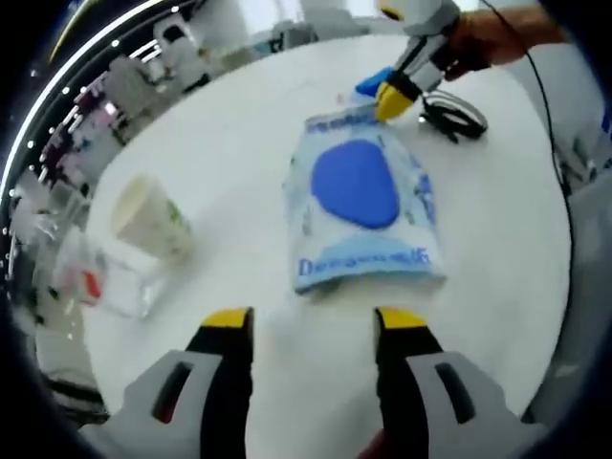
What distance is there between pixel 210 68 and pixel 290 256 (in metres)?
2.962

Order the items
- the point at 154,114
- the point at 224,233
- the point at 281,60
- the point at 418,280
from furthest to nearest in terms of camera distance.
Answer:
the point at 154,114 → the point at 281,60 → the point at 224,233 → the point at 418,280

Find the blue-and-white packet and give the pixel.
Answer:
(361, 196)

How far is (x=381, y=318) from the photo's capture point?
0.301 feet

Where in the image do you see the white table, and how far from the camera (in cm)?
(240, 163), 23.8 cm

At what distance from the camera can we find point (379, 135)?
0.663 feet

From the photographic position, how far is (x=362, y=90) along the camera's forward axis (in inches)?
9.38

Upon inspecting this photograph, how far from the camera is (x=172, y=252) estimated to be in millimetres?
156

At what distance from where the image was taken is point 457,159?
0.612ft

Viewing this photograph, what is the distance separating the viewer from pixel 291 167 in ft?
0.684

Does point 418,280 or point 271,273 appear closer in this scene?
point 418,280

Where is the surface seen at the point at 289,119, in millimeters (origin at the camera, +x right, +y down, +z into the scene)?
(-36, -164, 280)

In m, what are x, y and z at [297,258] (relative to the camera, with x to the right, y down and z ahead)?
(-0.011, 0.024, 0.148)

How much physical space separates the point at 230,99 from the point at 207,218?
381 mm

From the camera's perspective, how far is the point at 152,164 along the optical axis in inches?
12.36

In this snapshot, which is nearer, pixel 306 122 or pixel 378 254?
pixel 378 254

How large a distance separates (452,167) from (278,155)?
204mm

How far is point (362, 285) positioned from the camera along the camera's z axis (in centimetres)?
13.7

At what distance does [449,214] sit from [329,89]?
324 mm
